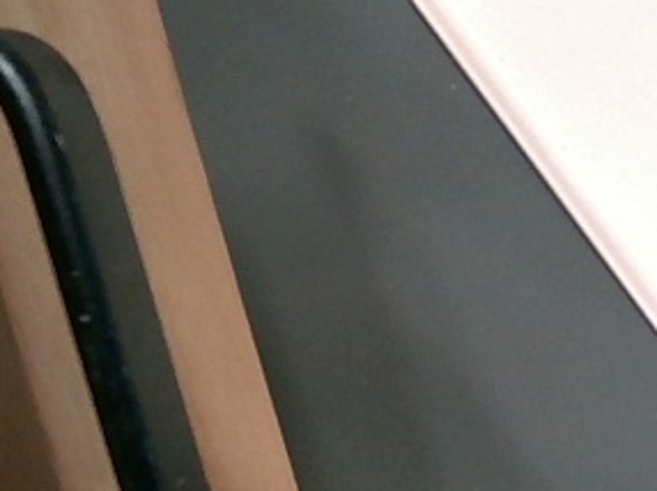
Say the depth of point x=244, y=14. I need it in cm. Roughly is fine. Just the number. 41
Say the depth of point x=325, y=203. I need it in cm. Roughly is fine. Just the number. 41
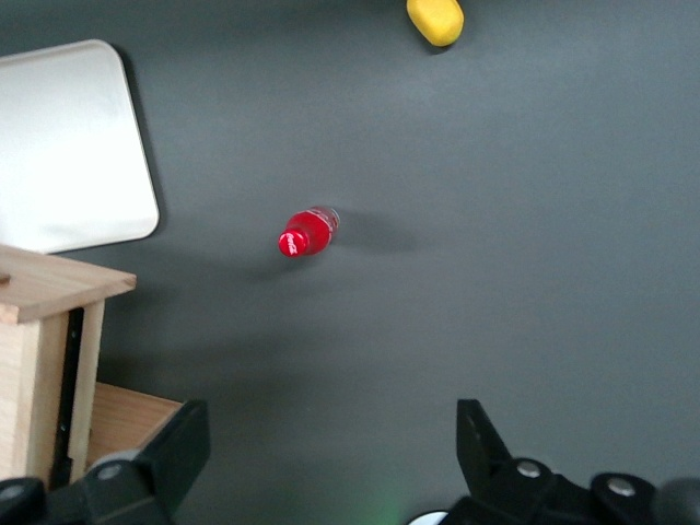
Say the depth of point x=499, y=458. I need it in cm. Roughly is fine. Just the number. 10
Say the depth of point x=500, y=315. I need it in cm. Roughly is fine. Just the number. 61
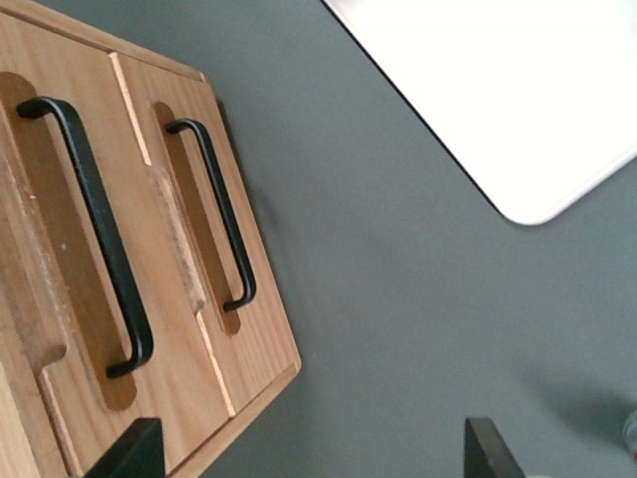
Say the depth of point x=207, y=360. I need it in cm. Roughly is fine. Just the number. 41
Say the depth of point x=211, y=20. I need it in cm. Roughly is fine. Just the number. 56
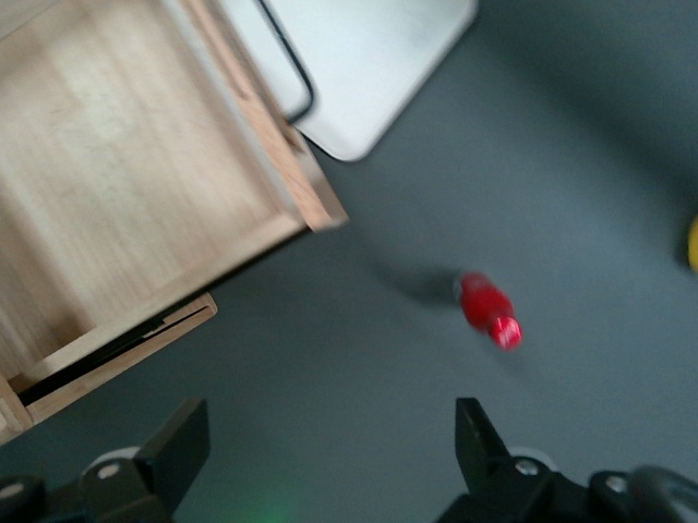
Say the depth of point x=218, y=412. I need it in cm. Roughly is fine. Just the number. 64
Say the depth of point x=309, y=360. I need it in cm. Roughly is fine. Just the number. 61
